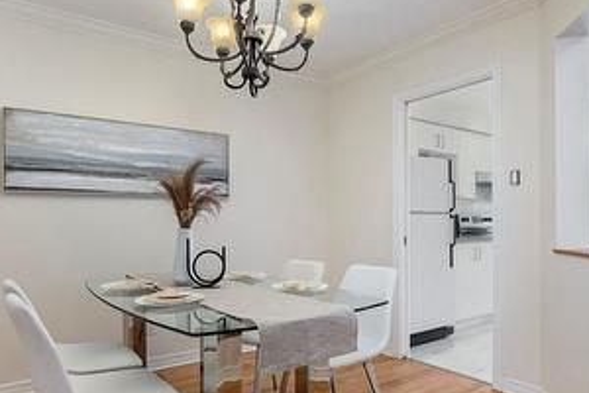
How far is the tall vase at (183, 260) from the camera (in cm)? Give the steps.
Edge pixels: (184, 228), (182, 285)
Physical size ≈ 31.4 cm
Apparent size = sqrt((184 - 182)^2 + (285 - 228)^2) = 57 px
Focal length ≈ 420 px
Distance from the camera = focal length * physical size / apparent size = 420 * 31.4 / 57 = 231.4 cm
